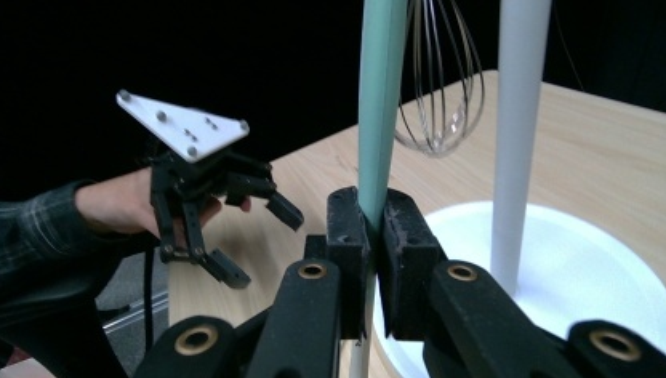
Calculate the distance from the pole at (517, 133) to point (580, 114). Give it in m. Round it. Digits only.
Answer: 0.36
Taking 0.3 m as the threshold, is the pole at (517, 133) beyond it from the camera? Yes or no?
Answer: no
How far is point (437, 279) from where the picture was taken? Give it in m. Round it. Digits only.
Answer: 0.07
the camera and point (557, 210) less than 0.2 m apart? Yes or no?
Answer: no
